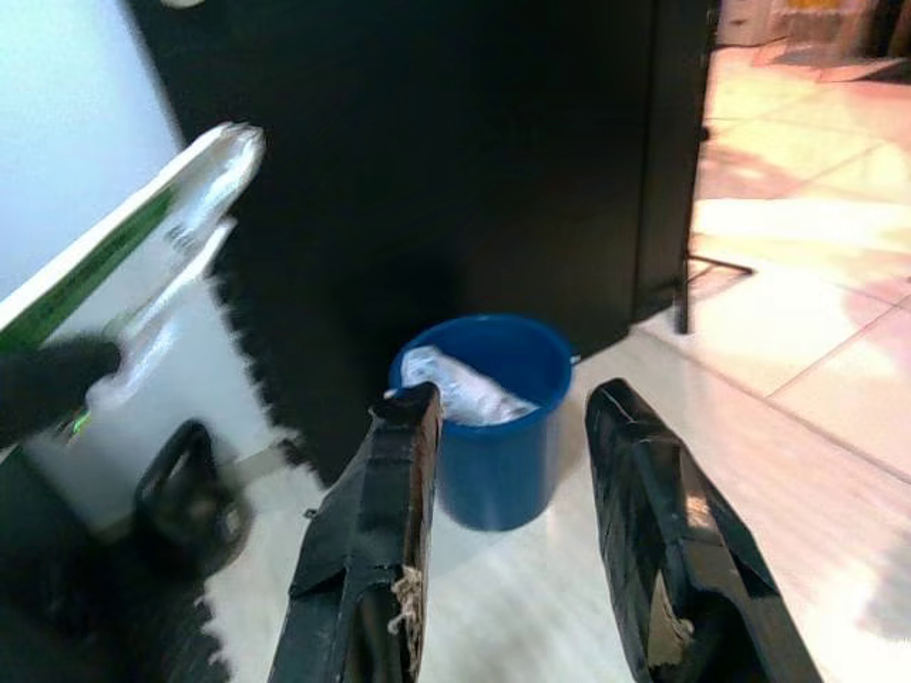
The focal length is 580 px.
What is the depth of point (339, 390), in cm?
95.9
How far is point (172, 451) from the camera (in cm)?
87.7
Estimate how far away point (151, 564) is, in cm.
91.0
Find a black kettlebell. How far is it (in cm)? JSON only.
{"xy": [191, 520], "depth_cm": 87.7}
